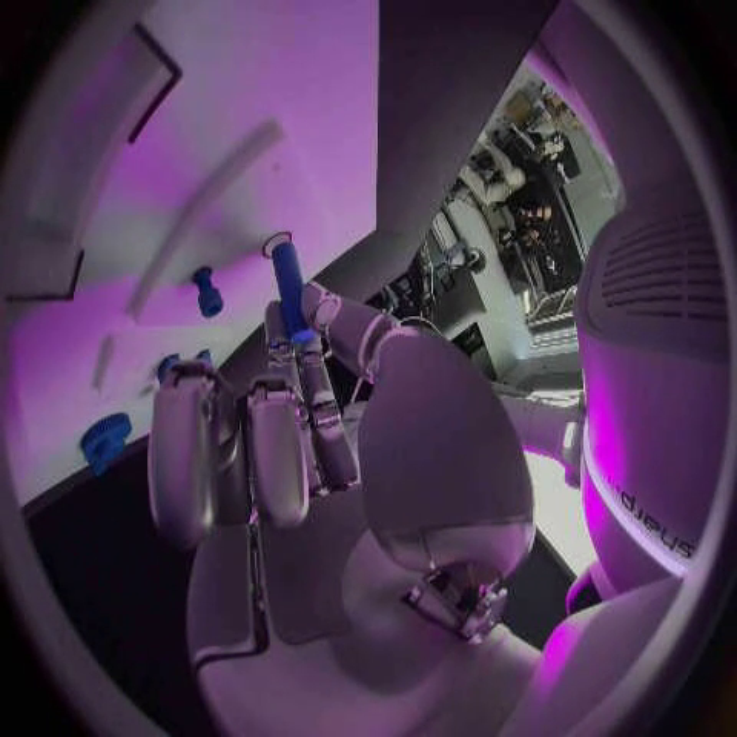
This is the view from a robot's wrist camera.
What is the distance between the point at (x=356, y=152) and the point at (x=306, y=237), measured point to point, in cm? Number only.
6.5
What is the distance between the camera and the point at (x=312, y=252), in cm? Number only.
17.3
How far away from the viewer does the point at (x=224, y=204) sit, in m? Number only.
0.069
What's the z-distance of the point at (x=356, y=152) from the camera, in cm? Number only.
10.2
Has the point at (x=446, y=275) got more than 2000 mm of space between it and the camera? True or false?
false
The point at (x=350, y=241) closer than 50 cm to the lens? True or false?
true
